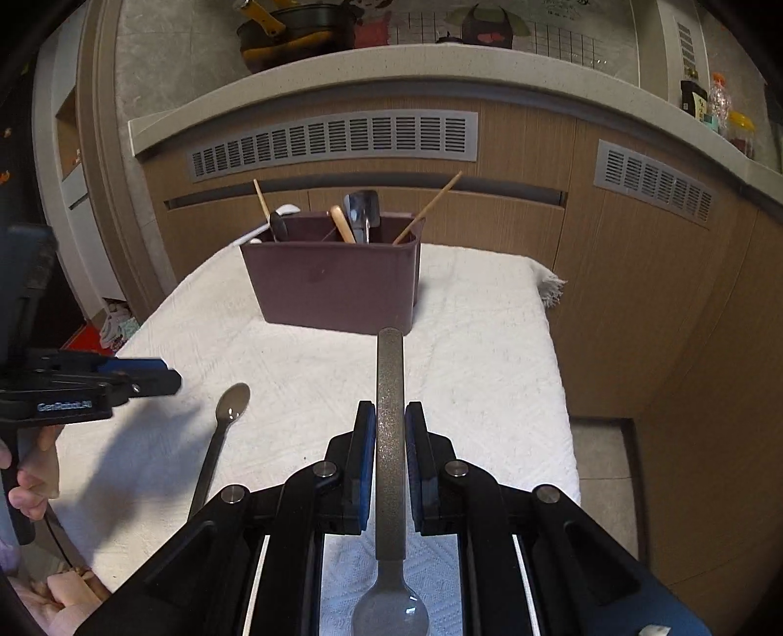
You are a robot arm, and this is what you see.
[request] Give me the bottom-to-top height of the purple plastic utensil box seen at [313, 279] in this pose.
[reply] approx. 10.2 centimeters
